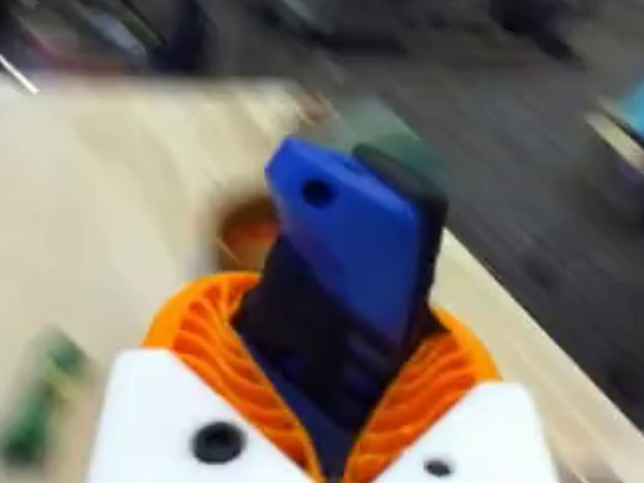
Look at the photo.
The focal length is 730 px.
The point at (386,328) or the point at (579,130): which one is farther away from the camera? point at (579,130)
the depth at the point at (585,28)? Give it in meters. Leave out the unit. 6.027
Can you tell how far the point at (163,175) is from the camera? Give it in meters. Leave out the unit. 0.767
What distance is the point at (639,324) from the camera at? Give it in meters. Leave out the unit. 2.434
What distance separates the point at (346,446) from the camera? Give it in meters. Leave out the unit. 0.173
From where this photo was taken, how far away is the point at (297,440)? Give it in meters. Leave out the unit. 0.153
